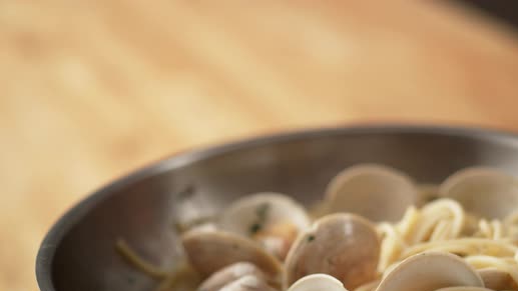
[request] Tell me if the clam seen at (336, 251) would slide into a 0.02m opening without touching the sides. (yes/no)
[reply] no
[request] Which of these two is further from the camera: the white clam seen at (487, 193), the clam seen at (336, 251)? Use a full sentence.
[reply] Comparing the white clam seen at (487, 193) with the clam seen at (336, 251), the object at greater depth is the white clam.
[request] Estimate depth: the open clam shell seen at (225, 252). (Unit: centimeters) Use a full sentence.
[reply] Seen from the camera, the open clam shell seen at (225, 252) lies at a depth of 55.2cm.
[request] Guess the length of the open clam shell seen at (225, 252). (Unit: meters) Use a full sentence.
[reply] Judging from the image, the open clam shell seen at (225, 252) is about 0.048m long.
